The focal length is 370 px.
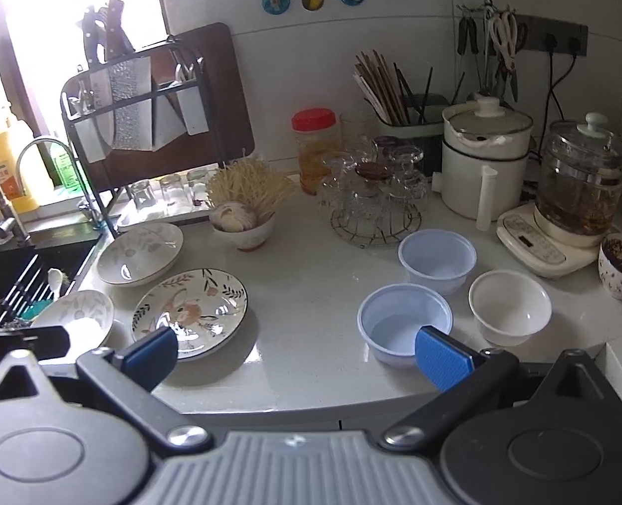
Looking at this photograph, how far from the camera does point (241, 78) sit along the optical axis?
2.325ft

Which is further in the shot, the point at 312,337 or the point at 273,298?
the point at 273,298

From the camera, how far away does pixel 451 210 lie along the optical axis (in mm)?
673

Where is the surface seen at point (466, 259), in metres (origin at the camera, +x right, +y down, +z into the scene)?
(0.234, 0.012, 0.524)

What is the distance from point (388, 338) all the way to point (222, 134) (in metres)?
0.51

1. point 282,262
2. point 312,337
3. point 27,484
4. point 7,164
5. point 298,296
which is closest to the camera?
point 27,484

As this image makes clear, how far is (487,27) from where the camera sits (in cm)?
55.2

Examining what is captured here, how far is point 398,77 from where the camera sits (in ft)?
2.24

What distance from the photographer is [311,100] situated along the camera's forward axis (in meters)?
0.75

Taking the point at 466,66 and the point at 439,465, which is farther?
the point at 466,66

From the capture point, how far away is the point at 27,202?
2.719 ft

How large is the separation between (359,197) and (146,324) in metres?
0.39

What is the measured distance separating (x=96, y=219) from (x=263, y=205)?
1.600 ft

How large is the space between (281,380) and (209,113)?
47.0 centimetres

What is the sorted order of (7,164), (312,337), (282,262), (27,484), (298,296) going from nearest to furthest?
(27,484), (312,337), (298,296), (282,262), (7,164)

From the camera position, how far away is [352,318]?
0.51 m

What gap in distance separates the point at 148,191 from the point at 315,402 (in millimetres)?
607

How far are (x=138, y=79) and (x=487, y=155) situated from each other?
0.62 metres

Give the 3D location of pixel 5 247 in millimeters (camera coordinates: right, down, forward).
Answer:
(-880, -7, 799)

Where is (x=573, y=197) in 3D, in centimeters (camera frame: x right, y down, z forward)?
(40.9, -8.1, 46.3)

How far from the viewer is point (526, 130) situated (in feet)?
1.71

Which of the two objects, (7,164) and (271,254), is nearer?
(271,254)

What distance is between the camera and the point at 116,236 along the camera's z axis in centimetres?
73.9
